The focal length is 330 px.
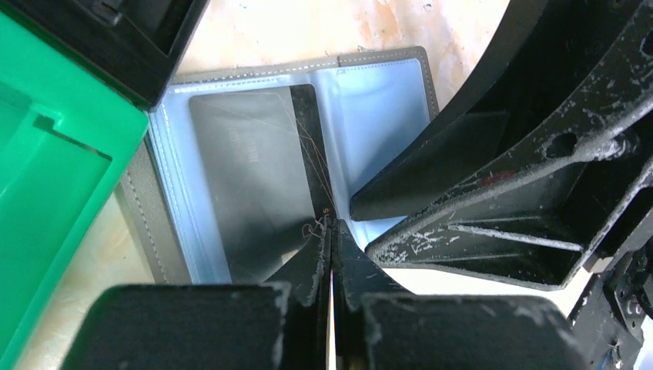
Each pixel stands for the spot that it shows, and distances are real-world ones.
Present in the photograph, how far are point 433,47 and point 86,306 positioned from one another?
208 millimetres

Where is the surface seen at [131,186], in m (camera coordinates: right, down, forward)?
(-0.074, 0.001, 0.122)

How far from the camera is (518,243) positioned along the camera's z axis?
0.135 meters

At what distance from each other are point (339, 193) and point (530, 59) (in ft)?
0.317

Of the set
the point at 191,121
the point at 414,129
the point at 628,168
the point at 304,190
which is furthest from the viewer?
the point at 414,129

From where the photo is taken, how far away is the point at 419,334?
0.030 meters

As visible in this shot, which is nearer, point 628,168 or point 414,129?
point 628,168

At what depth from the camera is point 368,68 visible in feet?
0.565

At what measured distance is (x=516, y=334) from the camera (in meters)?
0.030

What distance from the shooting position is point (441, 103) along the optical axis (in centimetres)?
19.8

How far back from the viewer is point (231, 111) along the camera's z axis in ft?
0.449

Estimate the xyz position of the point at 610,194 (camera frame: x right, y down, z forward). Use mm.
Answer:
(90, 3, 106)

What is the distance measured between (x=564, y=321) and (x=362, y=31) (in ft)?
0.548

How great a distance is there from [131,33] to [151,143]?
1.93 inches

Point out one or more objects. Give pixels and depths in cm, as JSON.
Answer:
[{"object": "dark silvery credit card", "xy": [246, 177], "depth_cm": 14.0}, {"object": "green bin", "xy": [54, 193], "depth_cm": 7.9}, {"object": "black bin", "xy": [115, 31], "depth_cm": 7.9}]

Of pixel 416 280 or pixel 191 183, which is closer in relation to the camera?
pixel 191 183

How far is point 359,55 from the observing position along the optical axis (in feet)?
0.557

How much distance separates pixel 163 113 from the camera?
0.408 feet
